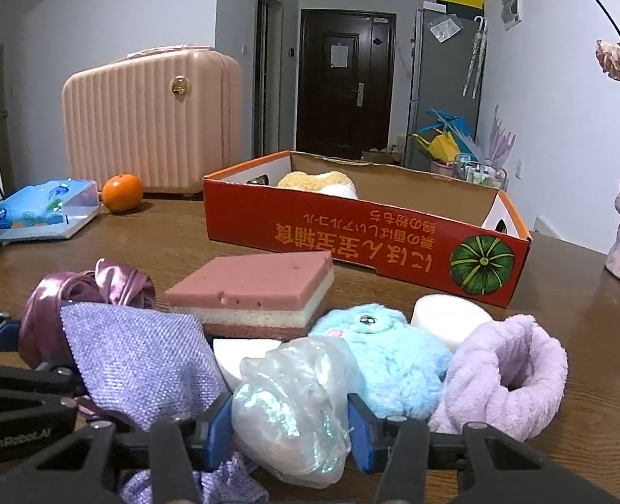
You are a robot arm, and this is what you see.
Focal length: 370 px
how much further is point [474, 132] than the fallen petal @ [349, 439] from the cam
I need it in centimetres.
can't see any fallen petal

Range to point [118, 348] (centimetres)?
15.0 cm

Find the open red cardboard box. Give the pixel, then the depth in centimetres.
[363, 239], 34.0 cm

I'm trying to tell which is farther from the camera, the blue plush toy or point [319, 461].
the blue plush toy

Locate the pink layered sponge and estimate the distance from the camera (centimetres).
[254, 289], 22.2 cm

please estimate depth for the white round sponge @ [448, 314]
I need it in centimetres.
23.7 cm

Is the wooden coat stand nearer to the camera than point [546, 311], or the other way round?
not in this picture

